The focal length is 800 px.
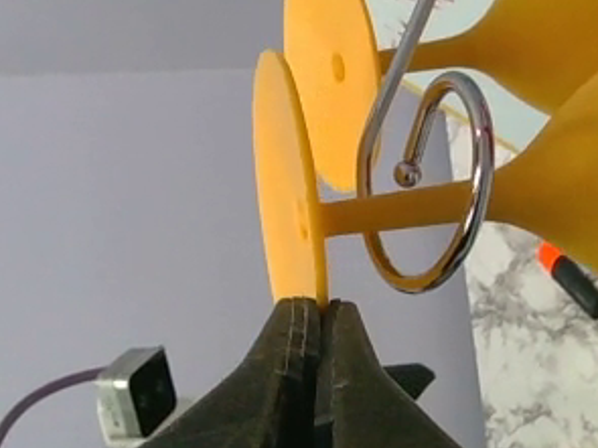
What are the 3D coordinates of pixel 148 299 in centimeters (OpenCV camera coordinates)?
(-18.5, 9.3, 100.6)

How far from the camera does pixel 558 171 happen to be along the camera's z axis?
6.75 inches

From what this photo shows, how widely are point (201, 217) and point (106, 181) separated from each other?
12.9 cm

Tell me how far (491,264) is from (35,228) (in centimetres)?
56.1

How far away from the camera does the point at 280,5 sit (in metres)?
0.931

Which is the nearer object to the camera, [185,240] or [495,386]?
[495,386]

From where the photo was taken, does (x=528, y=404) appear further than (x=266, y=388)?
Yes

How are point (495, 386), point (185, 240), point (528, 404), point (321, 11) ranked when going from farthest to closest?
point (185, 240) → point (495, 386) → point (528, 404) → point (321, 11)

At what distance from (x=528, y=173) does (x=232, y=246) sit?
876 millimetres

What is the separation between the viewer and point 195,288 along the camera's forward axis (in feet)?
3.338

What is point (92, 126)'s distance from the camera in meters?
1.048

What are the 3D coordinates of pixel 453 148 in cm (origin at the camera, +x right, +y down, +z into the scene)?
(20.6, -10.0, 104.6)

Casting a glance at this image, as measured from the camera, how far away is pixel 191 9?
0.916m

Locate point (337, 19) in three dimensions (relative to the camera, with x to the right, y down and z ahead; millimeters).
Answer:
(11, -60, 232)

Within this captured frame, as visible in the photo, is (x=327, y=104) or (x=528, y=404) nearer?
(x=327, y=104)

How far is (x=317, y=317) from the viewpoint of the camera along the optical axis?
12.5 centimetres

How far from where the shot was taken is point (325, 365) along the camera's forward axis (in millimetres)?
103

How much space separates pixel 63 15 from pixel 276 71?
31.17 inches

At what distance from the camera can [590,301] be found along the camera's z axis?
0.707 m

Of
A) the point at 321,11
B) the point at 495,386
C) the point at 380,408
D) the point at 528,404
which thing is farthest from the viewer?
the point at 495,386

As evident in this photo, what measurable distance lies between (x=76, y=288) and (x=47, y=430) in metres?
0.169

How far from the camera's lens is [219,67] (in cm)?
109.5

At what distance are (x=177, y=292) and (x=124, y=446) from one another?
0.542 m
